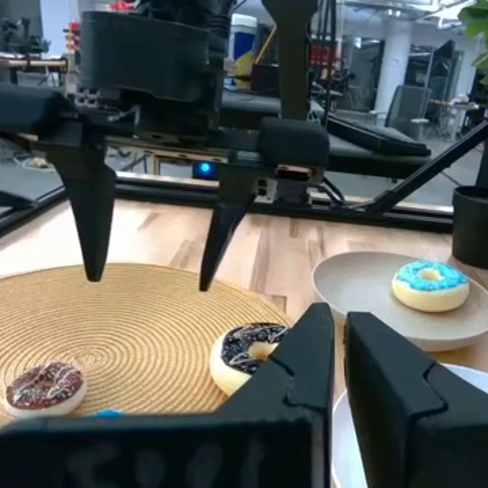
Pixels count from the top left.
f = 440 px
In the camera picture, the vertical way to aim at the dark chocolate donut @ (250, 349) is down.
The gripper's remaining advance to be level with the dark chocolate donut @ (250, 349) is 20.0 centimetres.
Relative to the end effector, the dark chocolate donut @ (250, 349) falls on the left.
